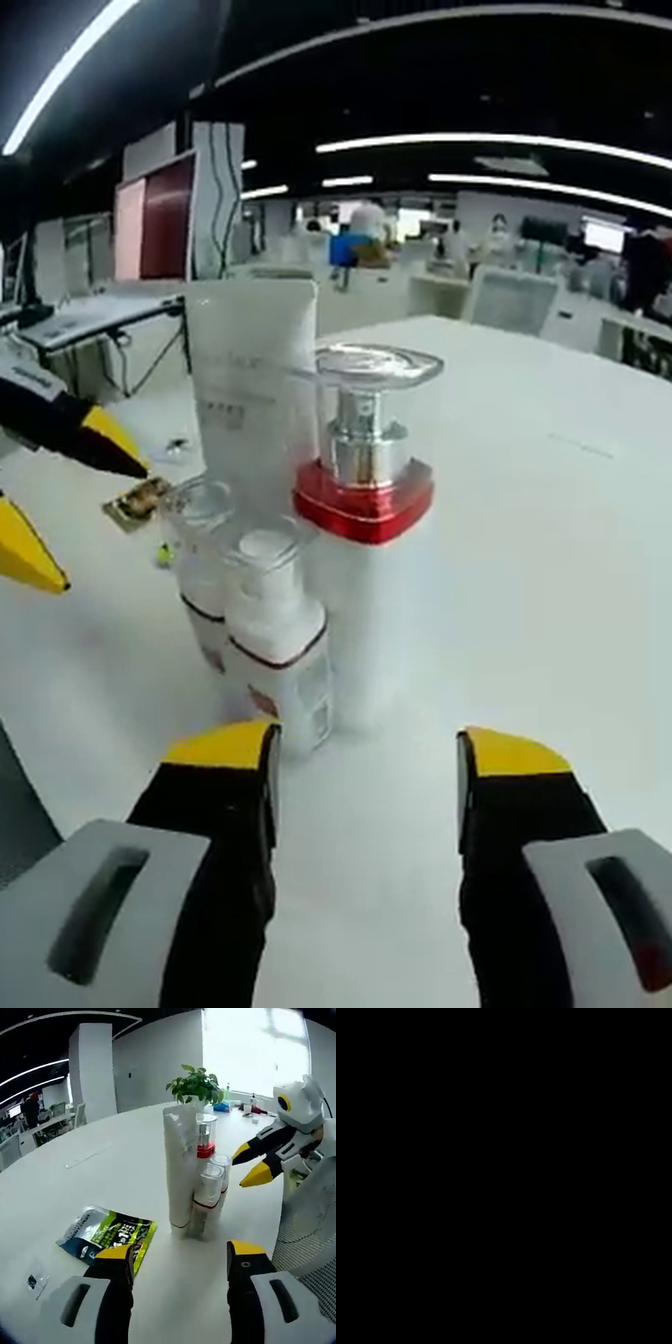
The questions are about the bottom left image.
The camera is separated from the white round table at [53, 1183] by 0.36 m.
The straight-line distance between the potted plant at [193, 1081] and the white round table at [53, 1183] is 0.92 m.
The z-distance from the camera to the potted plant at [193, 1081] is 0.80 m.
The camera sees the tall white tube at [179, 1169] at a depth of 0.14 m.
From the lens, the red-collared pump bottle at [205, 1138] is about 0.18 m away.
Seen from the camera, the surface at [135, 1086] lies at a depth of 2.87 m.
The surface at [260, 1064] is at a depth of 1.41 m.
